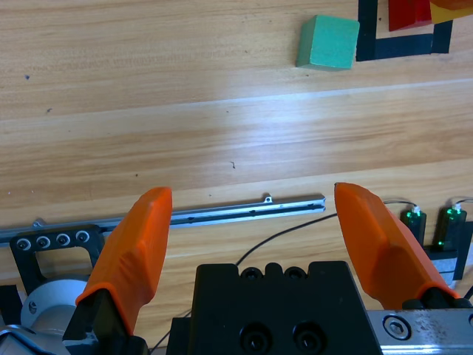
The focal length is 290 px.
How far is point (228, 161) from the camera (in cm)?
31.8
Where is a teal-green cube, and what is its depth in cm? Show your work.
Location: (327, 46)
Opposite edges: (300, 39), (355, 47)
Apparent size = sqrt((355 - 300)^2 + (47 - 39)^2) = 56 px
True size: about 5.2 cm
Depth = focal length * true size / apparent size = 290 * 5.2 / 56 = 26.9 cm
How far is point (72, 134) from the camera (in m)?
0.29
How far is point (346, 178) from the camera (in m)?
0.34
